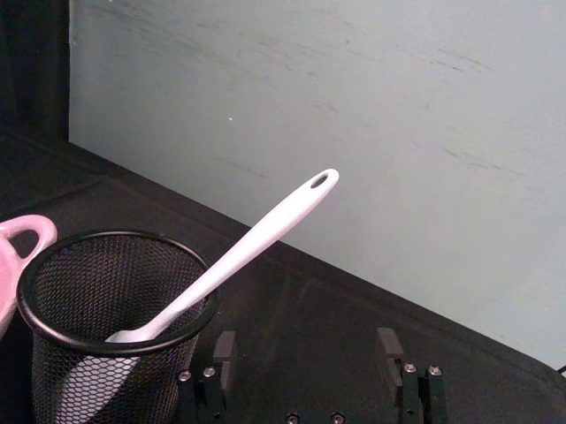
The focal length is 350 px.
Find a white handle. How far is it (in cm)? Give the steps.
Location: (295, 207)
Endpoints: (151, 333), (336, 171)
Apparent span = √((336 − 151)² + (333 − 171)²) = 246 px
True span ≈ 12.7 cm
Depth = focal length × true span ÷ apparent span = 350 × 12.7 ÷ 246 = 18.1 cm
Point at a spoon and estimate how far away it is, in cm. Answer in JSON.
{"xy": [81, 397], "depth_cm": 14.8}
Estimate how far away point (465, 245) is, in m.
0.673
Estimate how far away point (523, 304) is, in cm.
68.1
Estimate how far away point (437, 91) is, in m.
0.595
